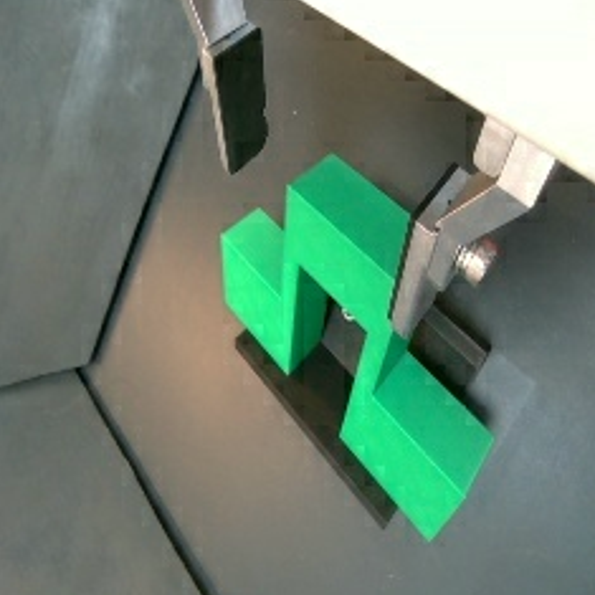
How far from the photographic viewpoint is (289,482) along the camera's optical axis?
0.885ft

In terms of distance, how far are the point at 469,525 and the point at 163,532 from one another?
23.3cm

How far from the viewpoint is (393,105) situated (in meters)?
0.244

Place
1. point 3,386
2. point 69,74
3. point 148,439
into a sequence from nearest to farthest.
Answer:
point 69,74, point 148,439, point 3,386

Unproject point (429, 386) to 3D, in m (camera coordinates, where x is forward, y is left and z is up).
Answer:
(0.191, -0.064, -0.032)

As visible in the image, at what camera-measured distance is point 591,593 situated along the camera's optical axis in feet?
0.619

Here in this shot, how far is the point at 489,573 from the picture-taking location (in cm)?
21.0

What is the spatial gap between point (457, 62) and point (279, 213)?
22.2cm

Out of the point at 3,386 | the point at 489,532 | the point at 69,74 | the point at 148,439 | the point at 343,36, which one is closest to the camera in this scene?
the point at 489,532

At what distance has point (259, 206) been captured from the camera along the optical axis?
290 mm

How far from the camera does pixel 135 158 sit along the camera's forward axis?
0.327 meters

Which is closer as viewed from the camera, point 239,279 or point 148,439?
point 239,279

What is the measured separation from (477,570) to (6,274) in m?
0.390

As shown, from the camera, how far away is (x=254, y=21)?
0.974 feet

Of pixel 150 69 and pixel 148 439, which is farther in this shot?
pixel 148 439

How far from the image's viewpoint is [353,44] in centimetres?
25.9

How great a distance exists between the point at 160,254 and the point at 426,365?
22.9cm

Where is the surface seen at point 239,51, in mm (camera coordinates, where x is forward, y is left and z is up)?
(141, 21, 66)

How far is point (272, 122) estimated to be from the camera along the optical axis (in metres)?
0.287

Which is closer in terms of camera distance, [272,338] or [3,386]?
[272,338]

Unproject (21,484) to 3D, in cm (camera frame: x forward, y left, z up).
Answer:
(32.8, 23.3, -11.9)

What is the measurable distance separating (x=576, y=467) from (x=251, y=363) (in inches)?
6.97

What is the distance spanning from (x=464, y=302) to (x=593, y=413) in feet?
0.235
